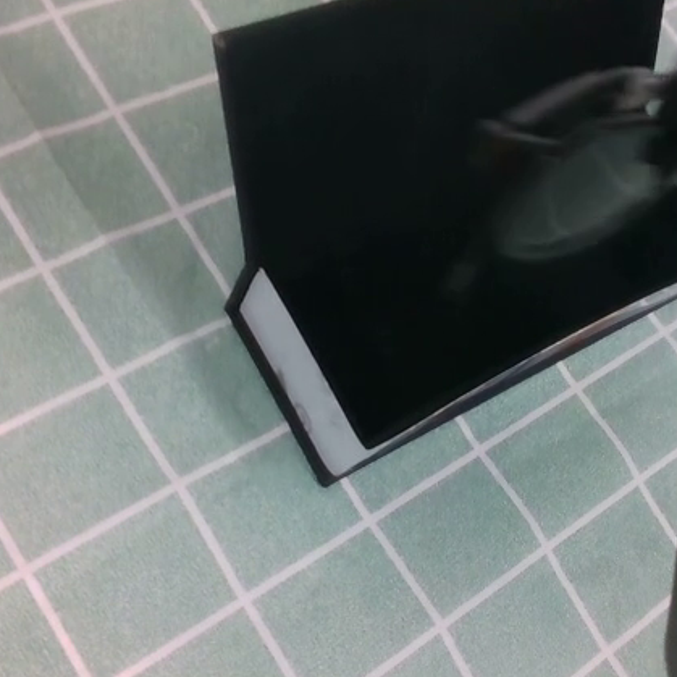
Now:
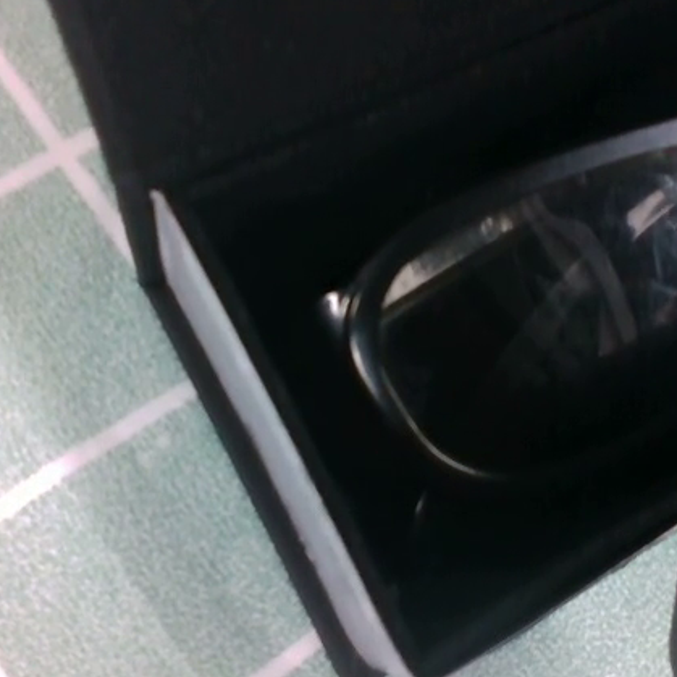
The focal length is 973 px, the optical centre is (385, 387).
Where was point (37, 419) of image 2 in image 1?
[163, 324]
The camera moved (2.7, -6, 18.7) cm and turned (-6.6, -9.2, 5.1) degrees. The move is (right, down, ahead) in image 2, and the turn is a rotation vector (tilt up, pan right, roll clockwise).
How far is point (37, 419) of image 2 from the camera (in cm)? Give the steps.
In image 1: (163, 324)
Lens distortion: small
With the camera's turn undone = (163, 324) rotated by (6.6, 9.2, -5.1) degrees = (311, 226)
Parallax in x = 311 - 37 = 274 px
Pixels from centre = 311 - 385 = -74 px
Depth = (focal length × move right - pixels from centre × move ahead) / parallax = (973 × 2.7 - (-74) × 18.7) / 274 = (2627.1 - (-1383.8)) / 274 = 4010.9 / 274 = 14.6 cm
